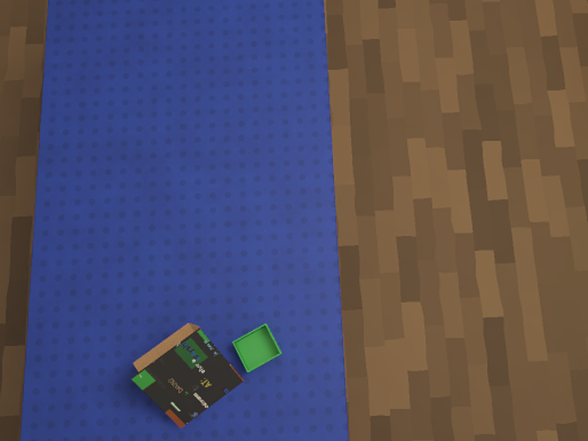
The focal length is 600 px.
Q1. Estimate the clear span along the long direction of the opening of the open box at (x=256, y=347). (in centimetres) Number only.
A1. 6.3

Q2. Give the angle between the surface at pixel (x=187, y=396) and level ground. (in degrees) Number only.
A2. 42

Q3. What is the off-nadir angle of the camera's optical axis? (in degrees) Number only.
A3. 14

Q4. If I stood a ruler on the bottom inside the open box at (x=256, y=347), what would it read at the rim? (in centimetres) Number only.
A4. 2.6

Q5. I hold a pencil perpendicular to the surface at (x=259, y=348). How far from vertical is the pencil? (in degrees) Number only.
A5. 0

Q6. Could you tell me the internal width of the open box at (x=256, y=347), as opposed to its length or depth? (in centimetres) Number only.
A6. 5.6

